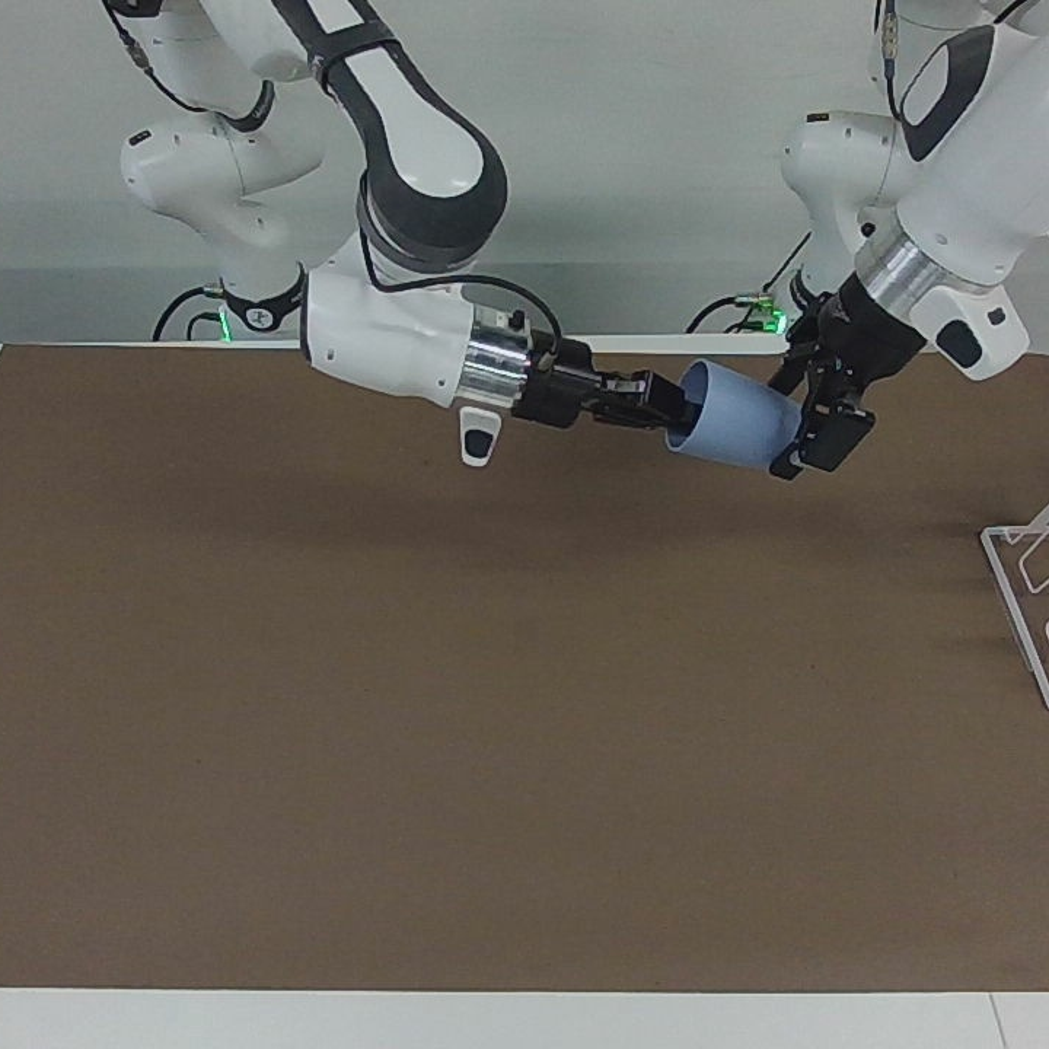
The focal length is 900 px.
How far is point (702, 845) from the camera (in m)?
0.858
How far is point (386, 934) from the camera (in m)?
0.806
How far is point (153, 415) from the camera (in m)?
1.165
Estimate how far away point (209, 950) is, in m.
0.794
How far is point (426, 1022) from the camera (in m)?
0.768
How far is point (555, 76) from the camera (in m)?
1.559
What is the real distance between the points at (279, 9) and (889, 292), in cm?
48.7
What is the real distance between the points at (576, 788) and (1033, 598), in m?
0.571
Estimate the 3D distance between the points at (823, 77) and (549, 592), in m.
1.139
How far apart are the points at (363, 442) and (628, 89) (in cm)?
88.4
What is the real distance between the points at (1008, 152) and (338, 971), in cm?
80.1
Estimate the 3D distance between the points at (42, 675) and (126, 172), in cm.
60.0
